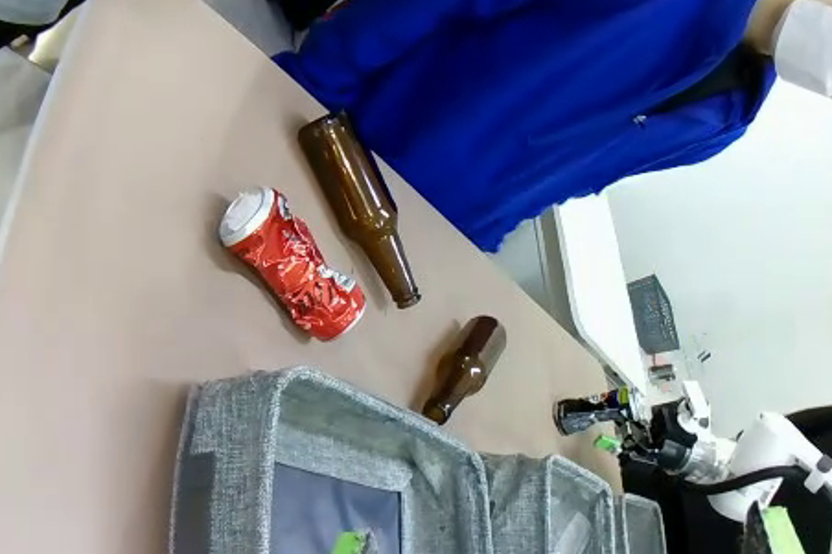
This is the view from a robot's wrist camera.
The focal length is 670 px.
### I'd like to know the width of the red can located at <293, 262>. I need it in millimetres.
48 mm.

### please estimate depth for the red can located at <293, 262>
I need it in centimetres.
46.6 cm.

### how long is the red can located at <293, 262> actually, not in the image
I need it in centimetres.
12.9 cm.

